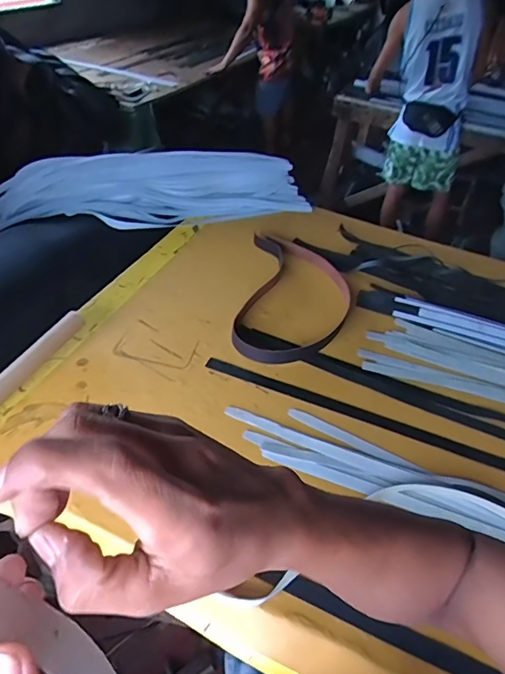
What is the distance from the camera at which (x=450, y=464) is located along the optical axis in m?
0.825

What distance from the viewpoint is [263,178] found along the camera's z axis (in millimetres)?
1516

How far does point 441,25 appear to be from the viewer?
7.041 ft

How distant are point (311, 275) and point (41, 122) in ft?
3.956

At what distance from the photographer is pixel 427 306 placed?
3.649 ft

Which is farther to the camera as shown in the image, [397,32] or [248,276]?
[397,32]

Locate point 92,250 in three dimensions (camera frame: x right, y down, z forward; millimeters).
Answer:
(-395, -213, 1150)

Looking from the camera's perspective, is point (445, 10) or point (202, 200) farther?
point (445, 10)

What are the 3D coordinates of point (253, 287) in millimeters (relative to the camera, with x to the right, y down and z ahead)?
(3, -120, 1121)

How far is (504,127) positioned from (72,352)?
2.431 metres

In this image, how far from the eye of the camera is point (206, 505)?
0.182m

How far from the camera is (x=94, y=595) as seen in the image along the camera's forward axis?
185mm

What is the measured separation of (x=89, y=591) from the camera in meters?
0.185

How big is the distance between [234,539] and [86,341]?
2.745ft

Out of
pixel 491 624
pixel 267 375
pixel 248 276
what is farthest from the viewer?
pixel 248 276

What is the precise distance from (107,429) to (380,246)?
126.5 centimetres

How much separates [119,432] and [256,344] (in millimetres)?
822

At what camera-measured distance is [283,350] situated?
993mm

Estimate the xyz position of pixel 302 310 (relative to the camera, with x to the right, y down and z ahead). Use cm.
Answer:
(11.7, -6.1, 108.3)

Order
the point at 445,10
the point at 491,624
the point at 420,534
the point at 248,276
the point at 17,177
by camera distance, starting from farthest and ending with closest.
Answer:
the point at 445,10 > the point at 17,177 > the point at 248,276 > the point at 420,534 > the point at 491,624

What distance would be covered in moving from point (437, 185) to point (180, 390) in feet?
6.918

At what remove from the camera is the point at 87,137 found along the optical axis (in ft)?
6.340

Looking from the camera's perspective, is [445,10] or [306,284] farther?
[445,10]
